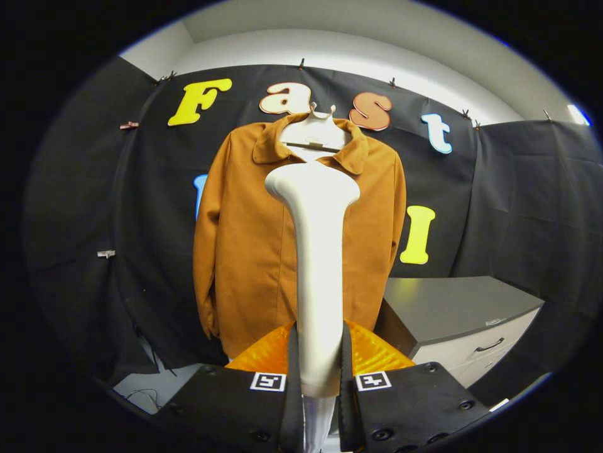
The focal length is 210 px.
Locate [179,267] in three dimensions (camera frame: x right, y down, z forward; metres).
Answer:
(-0.514, 0.187, 0.733)

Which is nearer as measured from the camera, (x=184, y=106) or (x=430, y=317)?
(x=430, y=317)

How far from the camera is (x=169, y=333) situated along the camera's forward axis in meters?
0.788

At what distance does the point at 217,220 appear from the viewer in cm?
38.7

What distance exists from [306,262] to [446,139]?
3.790ft

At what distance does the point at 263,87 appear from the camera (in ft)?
2.379

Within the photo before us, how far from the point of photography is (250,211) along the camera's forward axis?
38.1 cm

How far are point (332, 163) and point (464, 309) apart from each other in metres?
0.462

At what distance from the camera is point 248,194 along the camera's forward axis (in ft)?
1.251

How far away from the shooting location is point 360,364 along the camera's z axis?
74mm

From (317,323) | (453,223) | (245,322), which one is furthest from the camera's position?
(453,223)

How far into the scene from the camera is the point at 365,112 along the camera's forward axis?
2.535 ft

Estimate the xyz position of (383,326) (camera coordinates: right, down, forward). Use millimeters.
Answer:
(167, 239, 357)

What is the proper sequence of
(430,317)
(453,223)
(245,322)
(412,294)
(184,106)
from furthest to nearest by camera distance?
(453,223) → (184,106) → (412,294) → (245,322) → (430,317)

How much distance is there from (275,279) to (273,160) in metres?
0.259

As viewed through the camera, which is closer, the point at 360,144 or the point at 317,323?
the point at 317,323

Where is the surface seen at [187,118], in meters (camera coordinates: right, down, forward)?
(-0.529, -0.558, 0.696)

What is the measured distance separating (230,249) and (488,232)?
1.184 meters

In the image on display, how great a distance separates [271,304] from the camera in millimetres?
381

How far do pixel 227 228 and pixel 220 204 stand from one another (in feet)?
0.196

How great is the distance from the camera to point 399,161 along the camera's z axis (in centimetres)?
41.3

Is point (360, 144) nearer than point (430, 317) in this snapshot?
No

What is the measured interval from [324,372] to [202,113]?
40.28 inches
